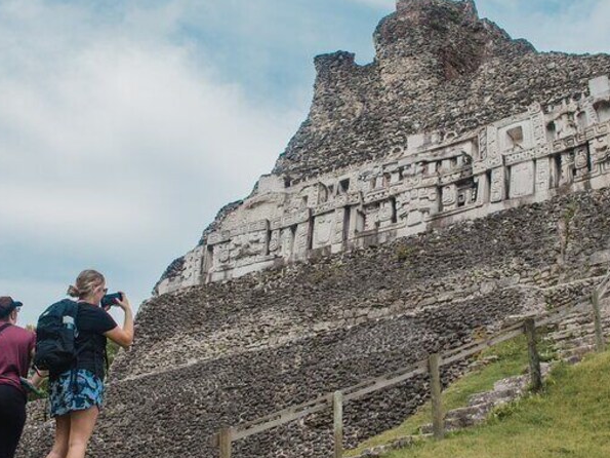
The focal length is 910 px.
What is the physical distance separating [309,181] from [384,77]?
546 cm

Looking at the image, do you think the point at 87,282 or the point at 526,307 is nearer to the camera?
the point at 87,282

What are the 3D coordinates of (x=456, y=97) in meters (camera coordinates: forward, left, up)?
(28.36, -4.74, 4.12)

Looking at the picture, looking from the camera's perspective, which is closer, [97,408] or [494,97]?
[97,408]

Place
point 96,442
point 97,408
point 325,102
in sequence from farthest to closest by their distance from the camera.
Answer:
point 325,102, point 96,442, point 97,408

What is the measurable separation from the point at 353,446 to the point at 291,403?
3.46 meters

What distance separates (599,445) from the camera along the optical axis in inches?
399

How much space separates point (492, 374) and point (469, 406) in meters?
2.43

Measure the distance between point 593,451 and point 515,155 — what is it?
1475 centimetres

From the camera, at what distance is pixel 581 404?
11.4 m

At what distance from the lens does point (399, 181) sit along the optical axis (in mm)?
26242

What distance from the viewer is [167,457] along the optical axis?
2014cm

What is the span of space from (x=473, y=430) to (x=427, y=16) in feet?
80.8

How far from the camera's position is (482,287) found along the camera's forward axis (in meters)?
20.8

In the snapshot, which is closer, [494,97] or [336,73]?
[494,97]

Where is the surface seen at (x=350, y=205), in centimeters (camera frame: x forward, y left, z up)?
(2642, -131, 67)

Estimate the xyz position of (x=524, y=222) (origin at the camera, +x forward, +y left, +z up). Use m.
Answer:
(22.01, -5.34, 0.16)

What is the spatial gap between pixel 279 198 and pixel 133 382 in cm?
765

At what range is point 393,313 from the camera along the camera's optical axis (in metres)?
21.6

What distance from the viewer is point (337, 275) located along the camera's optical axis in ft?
80.5

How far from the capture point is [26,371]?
8070mm

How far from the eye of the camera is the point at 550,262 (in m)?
20.4

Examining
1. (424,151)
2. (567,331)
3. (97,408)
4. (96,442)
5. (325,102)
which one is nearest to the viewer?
(97,408)
